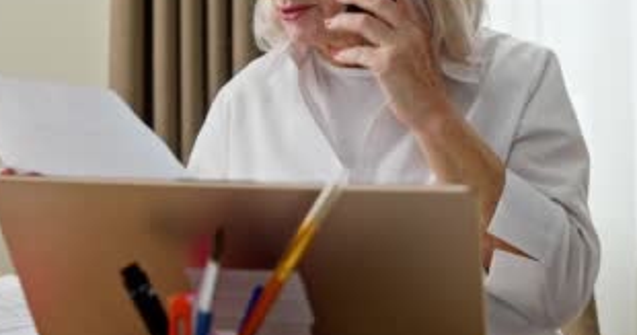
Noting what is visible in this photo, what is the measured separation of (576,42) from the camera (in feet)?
6.38

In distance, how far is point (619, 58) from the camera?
1.89 metres

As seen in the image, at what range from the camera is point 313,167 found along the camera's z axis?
141cm

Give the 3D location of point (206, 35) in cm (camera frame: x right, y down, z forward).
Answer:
(-23, -28, 226)

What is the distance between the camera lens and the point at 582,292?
1.22m

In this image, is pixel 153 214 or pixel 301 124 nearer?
pixel 153 214

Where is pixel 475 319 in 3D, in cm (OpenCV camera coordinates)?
(9, 9, 66)

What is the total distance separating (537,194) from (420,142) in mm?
189

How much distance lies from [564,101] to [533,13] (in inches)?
23.9

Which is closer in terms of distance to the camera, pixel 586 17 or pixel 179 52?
pixel 586 17

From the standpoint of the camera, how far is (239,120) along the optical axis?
153cm

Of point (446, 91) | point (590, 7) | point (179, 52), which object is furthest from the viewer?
point (179, 52)

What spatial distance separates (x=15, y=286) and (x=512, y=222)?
1.86 feet

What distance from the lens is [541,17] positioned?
6.40 feet

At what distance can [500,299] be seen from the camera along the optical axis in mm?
1232

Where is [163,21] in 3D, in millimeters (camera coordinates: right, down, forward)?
(-322, -303, 2233)

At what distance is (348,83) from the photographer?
146 cm

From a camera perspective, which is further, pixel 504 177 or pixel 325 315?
pixel 504 177

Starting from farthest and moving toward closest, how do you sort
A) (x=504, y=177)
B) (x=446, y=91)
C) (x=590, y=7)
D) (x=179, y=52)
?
(x=179, y=52), (x=590, y=7), (x=446, y=91), (x=504, y=177)

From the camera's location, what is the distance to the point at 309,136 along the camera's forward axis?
1.43 metres

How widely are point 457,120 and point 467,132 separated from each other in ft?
0.08

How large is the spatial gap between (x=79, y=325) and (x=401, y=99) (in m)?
0.61

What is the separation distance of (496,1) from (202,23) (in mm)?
622
